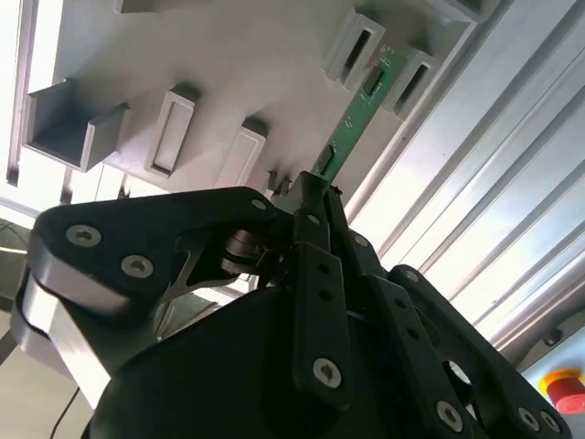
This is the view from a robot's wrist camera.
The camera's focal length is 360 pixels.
<question>Between the grey plastic holder tray seen at (x=229, y=74) and pixel (x=304, y=342), what's the distance? Give it in meters. Answer in JSON.</question>
<answer>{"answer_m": 0.187}</answer>
<question>Work out how far the grey plastic holder tray seen at (x=229, y=74) is from the camera's viewpoint. Give it in meters. Answer in JSON.</question>
<answer>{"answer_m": 0.216}</answer>
<question>Need to know the nearer one: pixel (x=101, y=365) or pixel (x=550, y=272). Answer in JSON.</question>
<answer>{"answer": "pixel (x=101, y=365)"}</answer>
<question>What depth does the camera see pixel (x=268, y=317) at? Give it in meters. Answer in JSON.</question>
<answer>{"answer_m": 0.081}</answer>
<question>Estimate how far from the lens pixel (x=346, y=214) is. Give it in meters. Answer in JSON.</question>
<answer>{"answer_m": 0.275}</answer>
<question>Kindly provide the distance between pixel (x=550, y=272) and pixel (x=104, y=51). Give it in meters. Answer in JSON.</question>
<answer>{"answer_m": 0.361}</answer>
<question>Check: pixel (x=304, y=342) nearer than 0.1 meters to camera? Answer in JSON.</question>
<answer>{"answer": true}</answer>
<question>At what distance from the camera does pixel (x=104, y=51) appear? Give it in meters. Answer in JSON.</question>
<answer>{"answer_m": 0.212}</answer>
